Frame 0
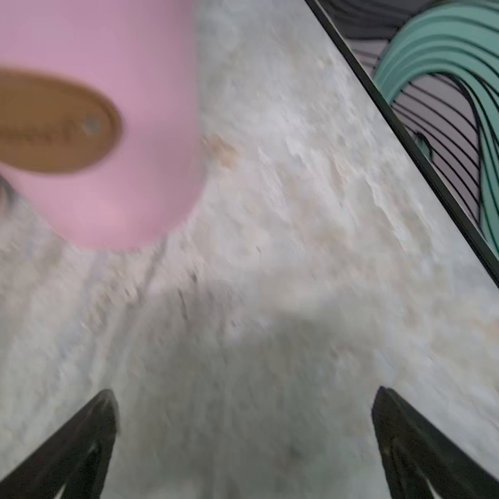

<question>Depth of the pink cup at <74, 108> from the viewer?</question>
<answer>about 8.5 cm</answer>
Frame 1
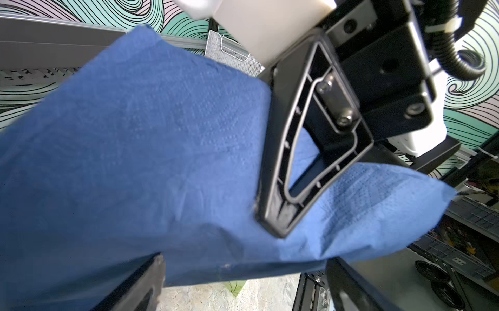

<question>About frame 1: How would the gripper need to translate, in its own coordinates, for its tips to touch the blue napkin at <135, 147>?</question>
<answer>left: 4.2 cm, up: 6.1 cm, forward: 0.1 cm</answer>
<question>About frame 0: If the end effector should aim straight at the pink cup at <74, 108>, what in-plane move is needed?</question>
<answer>left: 5.0 cm, up: 8.4 cm</answer>
